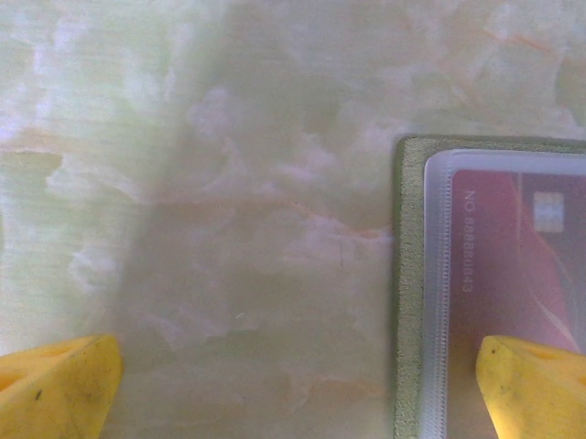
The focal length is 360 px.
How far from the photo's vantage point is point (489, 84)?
0.108m

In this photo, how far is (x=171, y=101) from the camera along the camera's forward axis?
0.325 feet

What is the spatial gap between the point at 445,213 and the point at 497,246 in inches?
0.64

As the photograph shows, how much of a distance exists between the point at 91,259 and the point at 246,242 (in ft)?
0.137

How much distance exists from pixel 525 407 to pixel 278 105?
9.3cm

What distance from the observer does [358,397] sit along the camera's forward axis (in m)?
0.101

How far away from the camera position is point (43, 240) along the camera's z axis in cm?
9.5

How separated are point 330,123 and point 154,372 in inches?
3.32

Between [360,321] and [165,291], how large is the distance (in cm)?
5.5

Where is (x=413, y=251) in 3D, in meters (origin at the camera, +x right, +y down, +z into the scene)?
(0.035, 0.009, 0.104)

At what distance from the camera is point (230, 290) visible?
0.323 feet

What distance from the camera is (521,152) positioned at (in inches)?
3.87

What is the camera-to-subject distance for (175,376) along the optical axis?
3.79 inches

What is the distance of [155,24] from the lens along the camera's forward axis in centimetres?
9.9

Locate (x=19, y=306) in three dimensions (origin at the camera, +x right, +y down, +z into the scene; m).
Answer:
(-0.072, 0.023, 0.093)

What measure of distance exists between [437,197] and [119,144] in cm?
8.8

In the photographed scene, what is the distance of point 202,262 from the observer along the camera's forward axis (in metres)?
0.098

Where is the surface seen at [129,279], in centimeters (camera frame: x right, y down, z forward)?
(-4.4, 1.6, 9.6)
